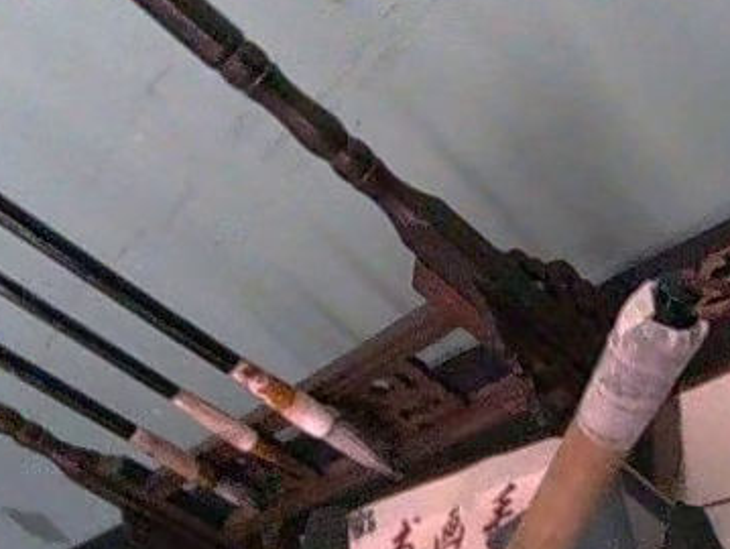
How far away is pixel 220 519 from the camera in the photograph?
42.5cm

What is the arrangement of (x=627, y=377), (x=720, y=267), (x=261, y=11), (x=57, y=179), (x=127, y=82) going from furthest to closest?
(x=57, y=179) → (x=127, y=82) → (x=261, y=11) → (x=720, y=267) → (x=627, y=377)

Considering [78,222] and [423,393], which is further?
[78,222]

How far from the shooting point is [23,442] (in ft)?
1.31

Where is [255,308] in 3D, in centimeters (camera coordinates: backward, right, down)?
(-50.1, -6.5, 2.1)

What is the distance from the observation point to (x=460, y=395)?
1.006 ft

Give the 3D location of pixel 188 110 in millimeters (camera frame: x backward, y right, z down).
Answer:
(-400, -84, -79)

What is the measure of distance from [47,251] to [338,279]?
201 millimetres

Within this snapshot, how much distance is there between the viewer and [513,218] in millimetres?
391

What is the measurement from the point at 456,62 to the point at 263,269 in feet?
0.61

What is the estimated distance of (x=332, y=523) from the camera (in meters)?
0.16

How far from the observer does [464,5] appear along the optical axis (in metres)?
0.32

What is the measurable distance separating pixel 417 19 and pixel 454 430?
0.17 m

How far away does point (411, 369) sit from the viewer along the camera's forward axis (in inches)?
11.77

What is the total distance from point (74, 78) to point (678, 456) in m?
0.32

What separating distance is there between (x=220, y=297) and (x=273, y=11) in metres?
0.21

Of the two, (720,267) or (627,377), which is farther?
(720,267)

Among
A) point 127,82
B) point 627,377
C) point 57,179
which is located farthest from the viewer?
point 57,179

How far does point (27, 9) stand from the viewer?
38.2cm

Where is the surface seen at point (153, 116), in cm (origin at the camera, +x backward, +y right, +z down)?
(-40.8, -10.2, -7.7)

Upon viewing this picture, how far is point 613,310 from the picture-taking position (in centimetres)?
31.0

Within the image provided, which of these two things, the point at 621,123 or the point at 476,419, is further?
the point at 621,123

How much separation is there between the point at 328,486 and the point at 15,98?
0.25 meters
